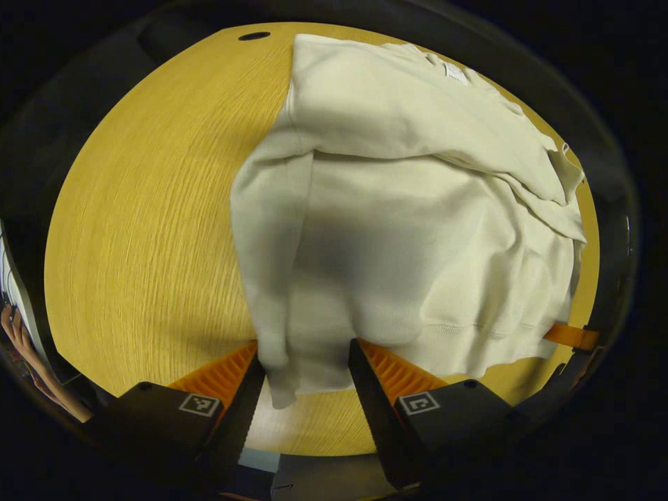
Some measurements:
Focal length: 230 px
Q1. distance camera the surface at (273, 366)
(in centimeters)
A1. 12.0

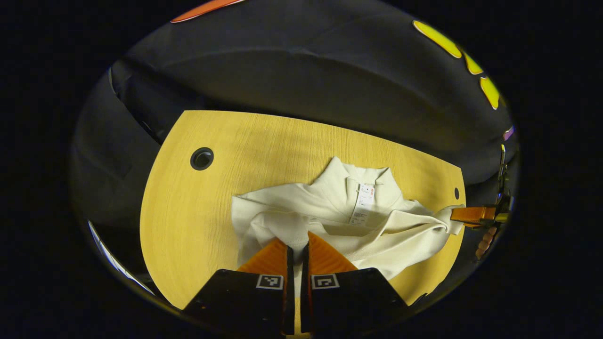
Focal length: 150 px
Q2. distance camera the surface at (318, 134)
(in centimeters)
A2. 31.2

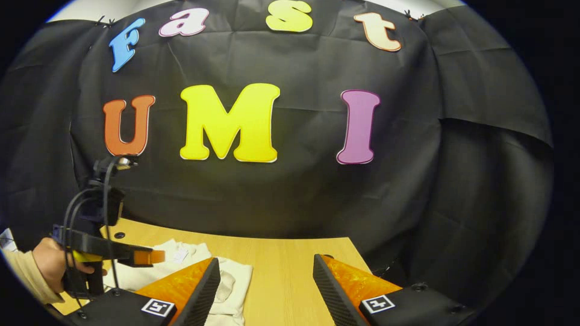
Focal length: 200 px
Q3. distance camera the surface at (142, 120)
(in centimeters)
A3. 57.8

